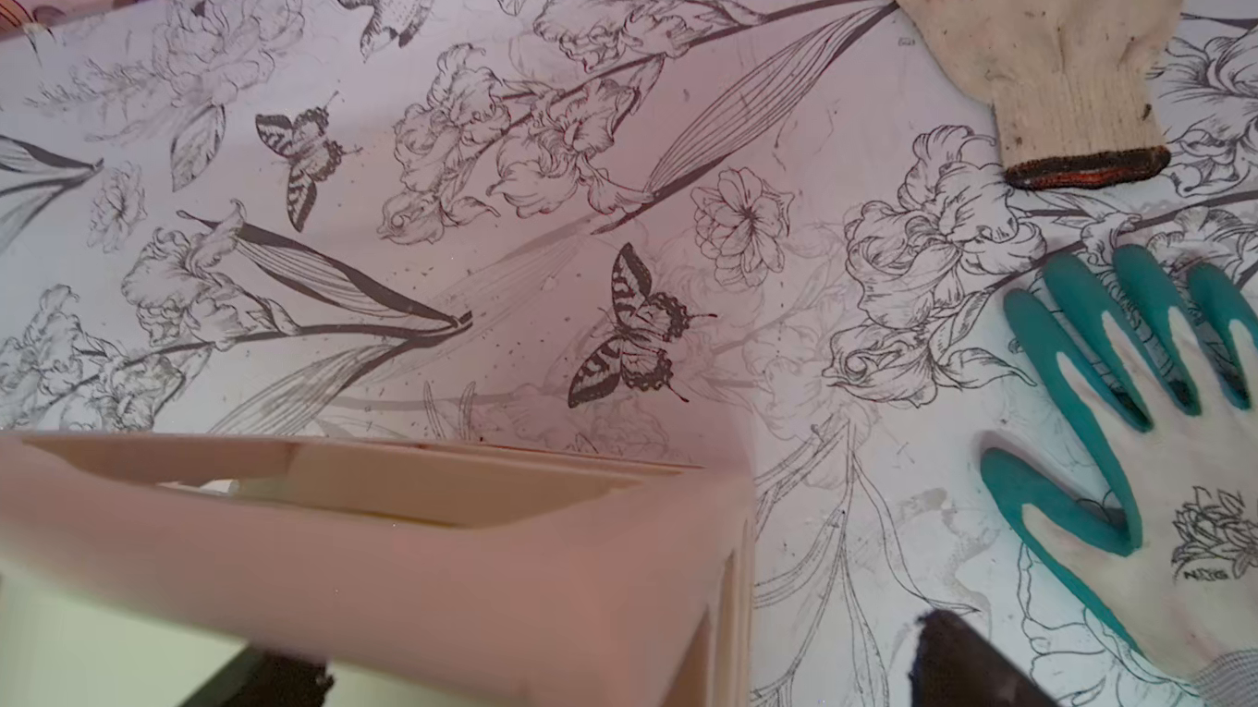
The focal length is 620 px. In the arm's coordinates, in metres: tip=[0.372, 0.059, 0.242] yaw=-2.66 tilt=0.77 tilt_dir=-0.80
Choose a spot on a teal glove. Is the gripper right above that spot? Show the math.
Teal glove: at (1235, 579)
Going straight down, the gripper lands at: (617, 652)
Error right in the image ≈ 0.195 m
Error up in the image ≈ -0.011 m, after correcting for the viewing angle (in raw pixels, the point is above the landing spot)
Image right, in the arm's axes = (cos(yaw), sin(yaw)) = (cos(-2.66), sin(-2.66)) = (-0.886, -0.463)
Image up, in the arm's axes = (-sin(yaw), cos(yaw)) = (0.463, -0.886)
Move = error right × image right + error up × image up = 0.195 × (-0.886, -0.463) + (-0.011) × (0.463, -0.886) = (-0.178, -0.081) m
Target = tip + move = (0.372, 0.059) + (-0.178, -0.081) = (0.194, -0.022) m
Distance to move = √((-0.178)² + (-0.081)²) = 0.196 m
Lined up (within 0.02 m)? 0.196 ≥ 0.02, so no
